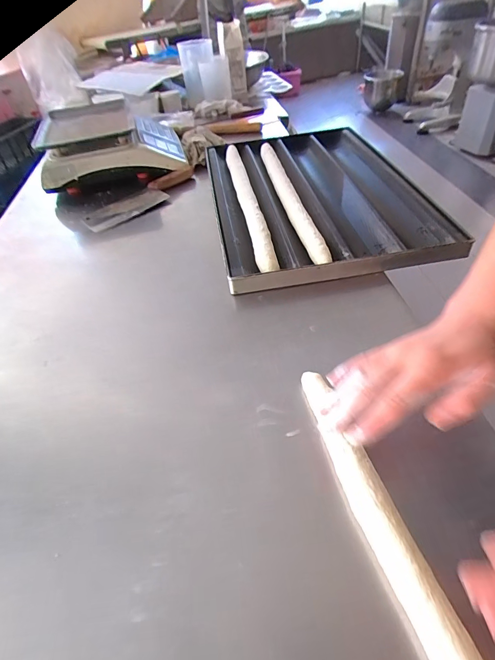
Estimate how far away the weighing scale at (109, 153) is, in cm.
96.8
